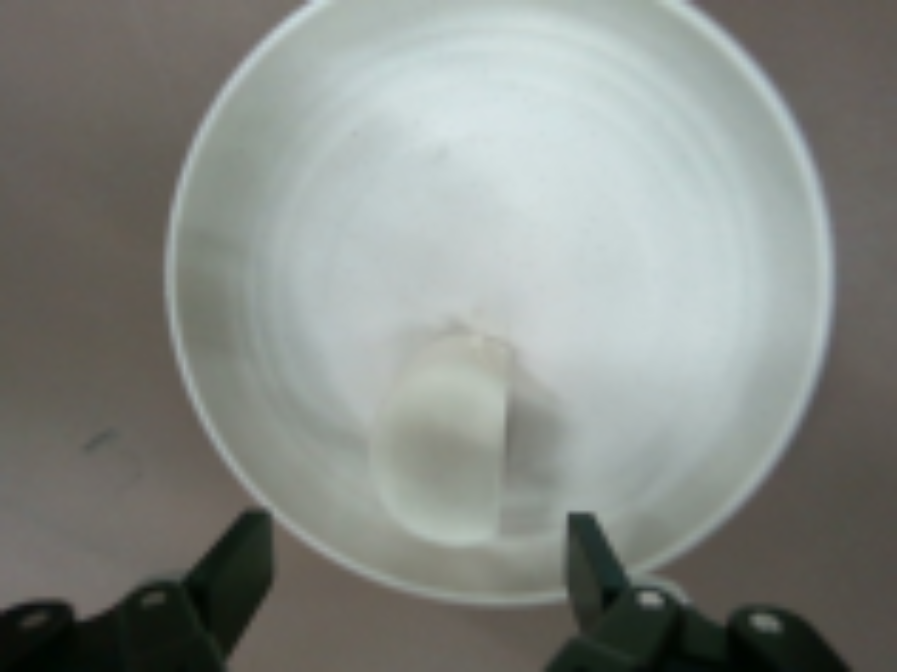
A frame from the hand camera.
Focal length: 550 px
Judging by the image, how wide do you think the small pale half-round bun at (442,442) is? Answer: Maybe 4.1 cm.
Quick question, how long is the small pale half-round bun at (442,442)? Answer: I'd put the small pale half-round bun at (442,442) at 6.6 cm.
